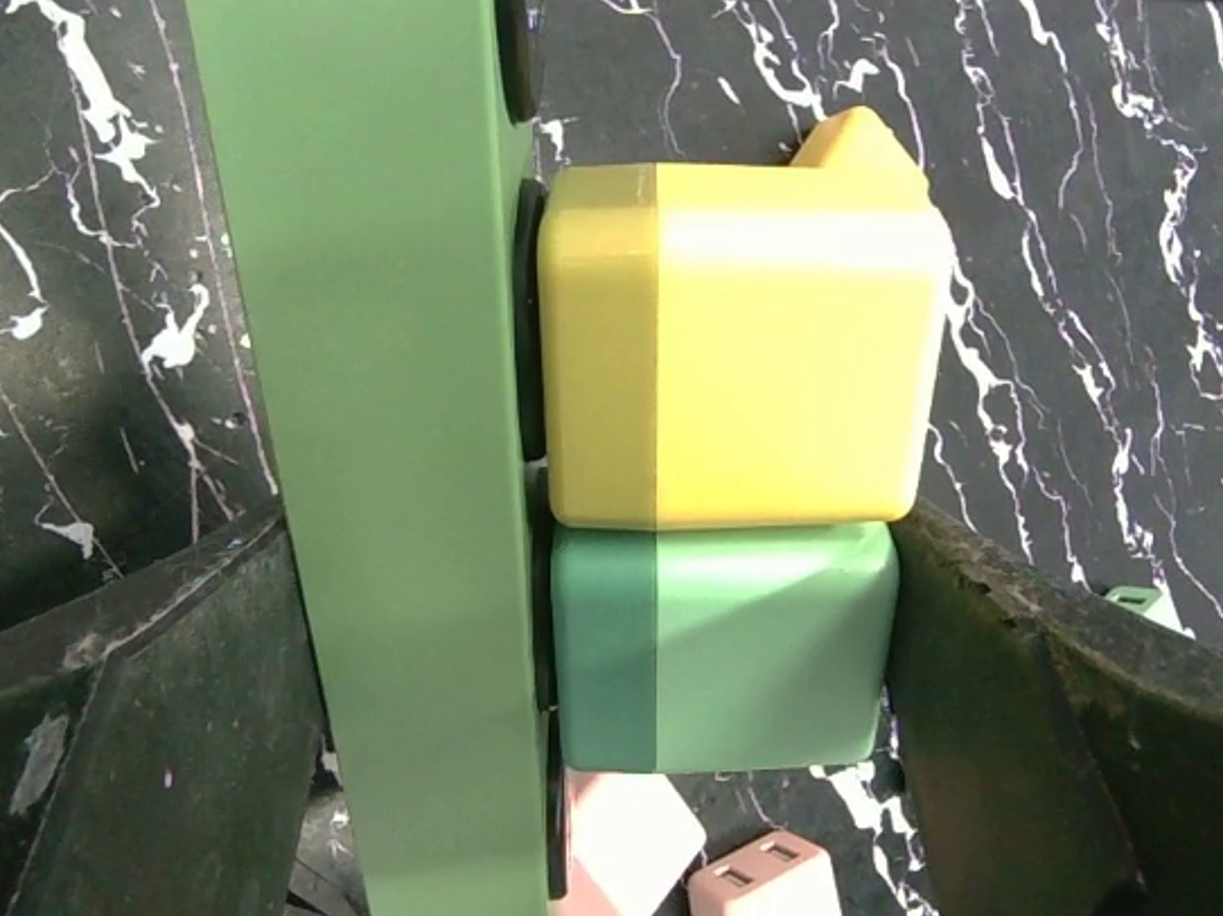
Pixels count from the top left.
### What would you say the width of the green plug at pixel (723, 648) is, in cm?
4.1 cm

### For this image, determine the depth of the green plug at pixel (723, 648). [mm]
120 mm

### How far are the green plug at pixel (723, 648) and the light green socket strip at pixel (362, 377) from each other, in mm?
55 mm

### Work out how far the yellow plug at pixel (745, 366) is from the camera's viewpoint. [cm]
10.5 cm

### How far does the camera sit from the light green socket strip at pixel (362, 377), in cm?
10.1 cm

